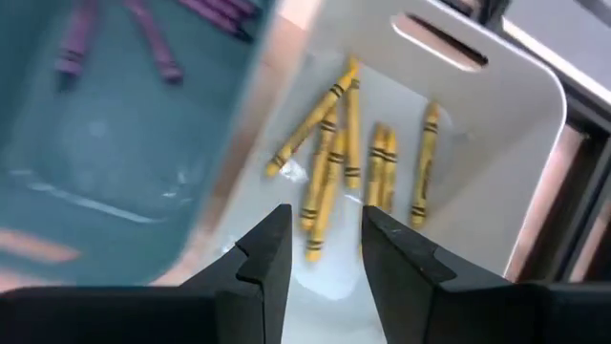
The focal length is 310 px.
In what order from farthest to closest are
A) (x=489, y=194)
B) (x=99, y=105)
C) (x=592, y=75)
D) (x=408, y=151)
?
(x=592, y=75)
(x=408, y=151)
(x=99, y=105)
(x=489, y=194)

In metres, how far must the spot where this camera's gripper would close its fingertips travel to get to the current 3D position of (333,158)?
0.109

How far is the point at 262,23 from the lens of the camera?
204 mm

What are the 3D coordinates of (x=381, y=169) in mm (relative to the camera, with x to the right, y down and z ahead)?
(55, -1, 220)

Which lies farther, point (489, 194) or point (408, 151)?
point (408, 151)

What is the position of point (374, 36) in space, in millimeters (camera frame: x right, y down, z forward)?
(43, -80, 185)

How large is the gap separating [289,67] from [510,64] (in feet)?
0.429

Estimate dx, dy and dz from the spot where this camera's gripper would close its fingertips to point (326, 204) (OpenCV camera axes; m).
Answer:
(0.005, 0.004, 0.104)

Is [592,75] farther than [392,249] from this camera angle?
Yes

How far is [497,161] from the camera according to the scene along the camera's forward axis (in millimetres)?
178

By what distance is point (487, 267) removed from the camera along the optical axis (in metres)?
0.156

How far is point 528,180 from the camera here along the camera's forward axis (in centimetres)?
15.9

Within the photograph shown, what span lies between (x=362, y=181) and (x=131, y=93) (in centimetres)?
16.4

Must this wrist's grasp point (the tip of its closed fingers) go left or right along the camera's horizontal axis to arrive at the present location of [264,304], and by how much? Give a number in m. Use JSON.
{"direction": "left", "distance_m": 0.018}

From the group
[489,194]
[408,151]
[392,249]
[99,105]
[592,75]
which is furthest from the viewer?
[592,75]

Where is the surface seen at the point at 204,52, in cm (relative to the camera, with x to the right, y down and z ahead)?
(-6.5, -7.8, 20.4)

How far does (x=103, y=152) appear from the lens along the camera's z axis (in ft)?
0.642

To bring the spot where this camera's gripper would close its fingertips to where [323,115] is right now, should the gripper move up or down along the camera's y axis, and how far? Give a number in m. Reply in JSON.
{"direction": "up", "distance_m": 0.056}

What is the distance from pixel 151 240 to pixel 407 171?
181mm

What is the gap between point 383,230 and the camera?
0.085 meters

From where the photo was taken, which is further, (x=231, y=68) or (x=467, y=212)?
(x=231, y=68)

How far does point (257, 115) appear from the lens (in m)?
0.211

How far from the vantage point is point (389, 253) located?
80 millimetres

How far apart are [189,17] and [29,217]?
6.05 inches

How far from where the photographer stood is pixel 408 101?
225mm

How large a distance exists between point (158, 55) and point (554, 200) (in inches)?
12.42

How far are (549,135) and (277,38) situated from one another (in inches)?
6.74
